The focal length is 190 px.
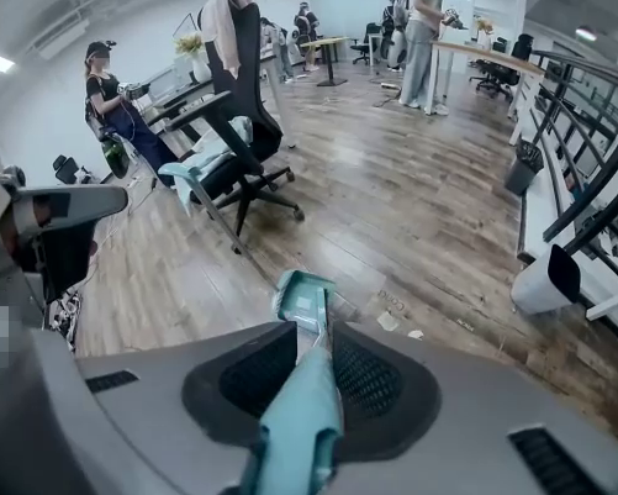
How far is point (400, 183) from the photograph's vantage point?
1.072 m

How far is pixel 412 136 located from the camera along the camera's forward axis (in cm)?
130.8

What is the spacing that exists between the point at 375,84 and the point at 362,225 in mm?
2803

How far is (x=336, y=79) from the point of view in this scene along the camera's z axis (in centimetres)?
255.2

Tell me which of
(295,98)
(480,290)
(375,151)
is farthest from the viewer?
(295,98)

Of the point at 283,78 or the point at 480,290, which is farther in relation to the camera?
the point at 283,78

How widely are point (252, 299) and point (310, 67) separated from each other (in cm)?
540.5

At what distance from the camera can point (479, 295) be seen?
65.9 cm

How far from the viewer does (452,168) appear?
1.050 metres

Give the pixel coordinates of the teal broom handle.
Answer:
[297,436]

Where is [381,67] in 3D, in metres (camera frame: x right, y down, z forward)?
(1.585, -3.965, 2.873)

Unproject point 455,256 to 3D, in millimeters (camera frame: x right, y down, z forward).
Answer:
(724, 55, 775)

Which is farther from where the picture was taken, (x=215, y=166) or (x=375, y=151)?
(x=375, y=151)

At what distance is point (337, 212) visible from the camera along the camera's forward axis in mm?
1053

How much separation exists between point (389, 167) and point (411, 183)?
0.211 metres

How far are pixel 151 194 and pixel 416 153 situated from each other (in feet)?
9.040

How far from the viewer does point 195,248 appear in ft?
3.805

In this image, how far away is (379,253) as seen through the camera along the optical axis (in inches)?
34.55
